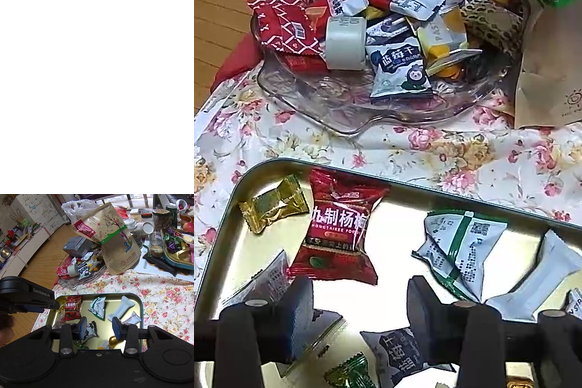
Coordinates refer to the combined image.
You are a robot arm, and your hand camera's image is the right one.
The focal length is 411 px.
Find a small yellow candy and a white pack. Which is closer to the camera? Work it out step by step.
Small yellow candy: pixel (274, 209), depth ≈ 32.1 cm
White pack: pixel (539, 277), depth ≈ 29.1 cm
Comparison: 29.1 < 32.1
Answer: white pack
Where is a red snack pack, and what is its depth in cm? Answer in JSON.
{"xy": [341, 233], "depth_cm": 29.7}
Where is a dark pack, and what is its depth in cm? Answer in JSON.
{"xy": [399, 357], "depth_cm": 27.2}
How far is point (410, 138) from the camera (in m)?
0.33
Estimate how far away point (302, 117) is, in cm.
34.6
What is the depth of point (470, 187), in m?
0.34
